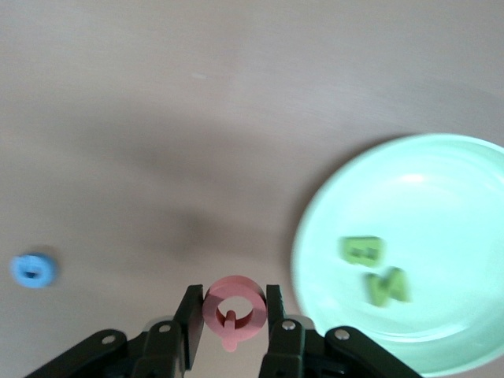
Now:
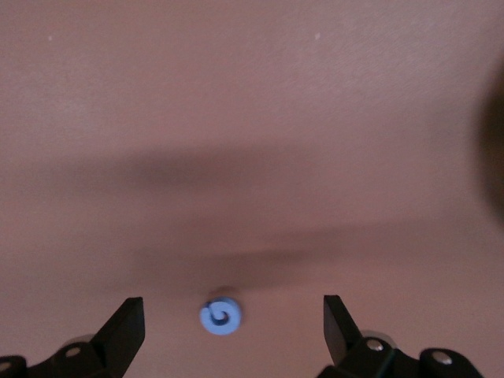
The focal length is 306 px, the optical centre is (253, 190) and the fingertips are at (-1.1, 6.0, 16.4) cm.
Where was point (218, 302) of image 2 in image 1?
[35, 257]
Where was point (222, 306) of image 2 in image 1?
[38, 261]
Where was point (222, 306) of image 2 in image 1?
[38, 261]
